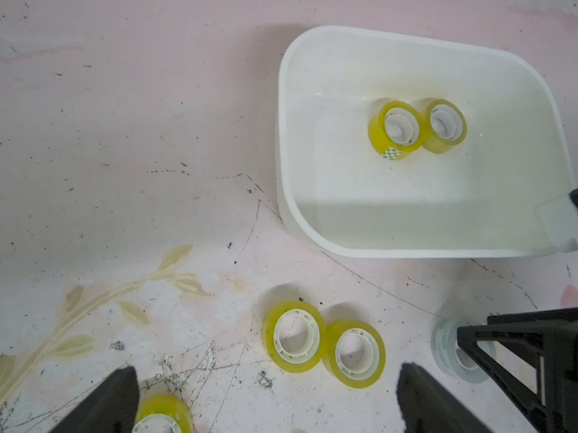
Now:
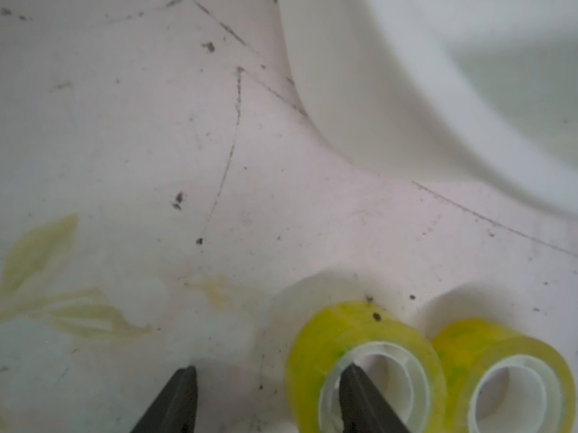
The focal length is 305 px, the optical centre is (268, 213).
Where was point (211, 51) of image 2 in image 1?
[250, 193]
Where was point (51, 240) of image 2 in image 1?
[181, 252]
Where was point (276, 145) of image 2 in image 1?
[270, 230]
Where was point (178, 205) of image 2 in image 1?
[229, 247]
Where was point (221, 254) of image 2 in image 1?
[243, 269]
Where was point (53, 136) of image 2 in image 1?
[189, 215]
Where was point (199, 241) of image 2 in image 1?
[235, 262]
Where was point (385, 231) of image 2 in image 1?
[311, 271]
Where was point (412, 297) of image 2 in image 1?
[321, 303]
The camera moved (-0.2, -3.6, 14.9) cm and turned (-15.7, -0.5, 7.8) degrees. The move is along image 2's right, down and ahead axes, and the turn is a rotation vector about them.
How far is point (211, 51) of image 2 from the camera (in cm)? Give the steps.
Match in image 1: (250, 193)
Lens distortion: small, but non-square pixels can throw off triangulation
Estimated depth ≈ 9.5 cm
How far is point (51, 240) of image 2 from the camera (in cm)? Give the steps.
Match in image 1: (181, 252)
Lens distortion: small
Without the rotation = (181, 252) rotated by (15.7, 0.5, -7.8) degrees = (184, 179)
Shift in x = 184 - 51 = 133 px
Pixels from centre = 184 - 268 = -84 px
Depth = (focal length * move right - pixels from centre * move ahead) / shift = (305 * (-0.2) - (-84) * 14.9) / 133 = (-61 - (-1251.6)) / 133 = 1190.6 / 133 = 9.0 cm
